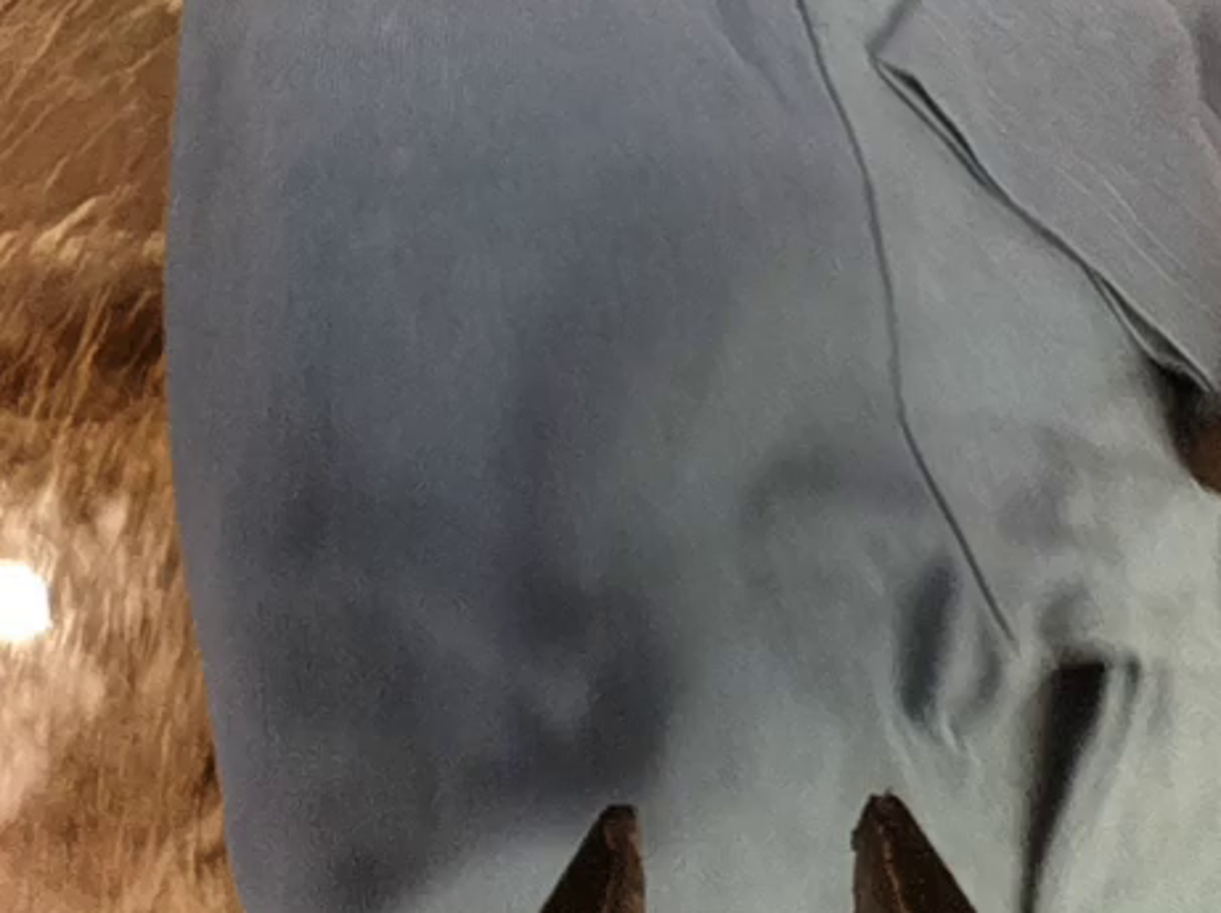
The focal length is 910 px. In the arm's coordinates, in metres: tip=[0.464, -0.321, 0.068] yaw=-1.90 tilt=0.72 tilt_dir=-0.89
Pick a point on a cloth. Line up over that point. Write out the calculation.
Cloth: at (734, 168)
Going straight down, the gripper lands at: (667, 778)
Error right in the picture ≈ 0.010 m
Error up in the picture ≈ 0.088 m
Picture right, in the arm's axes = (cos(yaw), sin(yaw)) = (cos(-1.90), sin(-1.90)) = (-0.323, -0.946)
Picture up, in the arm's axes = (-sin(yaw), cos(yaw)) = (0.946, -0.323)
Move = error right × picture right + error up × picture up = 0.010 × (-0.323, -0.946) + 0.088 × (0.946, -0.323) = (0.080, -0.038) m
New position = tip + move = (0.464, -0.321) + (0.080, -0.038) = (0.544, -0.359) m
Length of the move = √(0.080² + (-0.038)²) = 0.089 m
Lined up already (within 0.02 m)? 0.089 ≥ 0.02, so no
